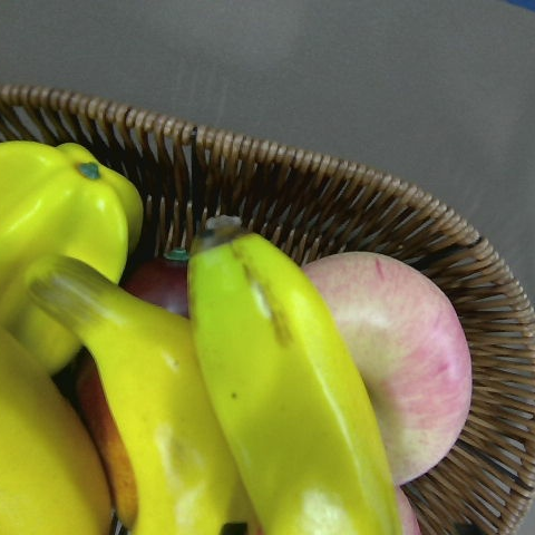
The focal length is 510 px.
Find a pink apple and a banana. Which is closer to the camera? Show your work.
Pink apple: pixel (397, 322), depth: about 15.7 cm
Banana: pixel (280, 373), depth: about 12.1 cm
Depths: 12.1 < 15.7
Closer: banana
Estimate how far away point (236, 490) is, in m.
0.134
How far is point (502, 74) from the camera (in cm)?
20.9
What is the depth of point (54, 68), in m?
0.209
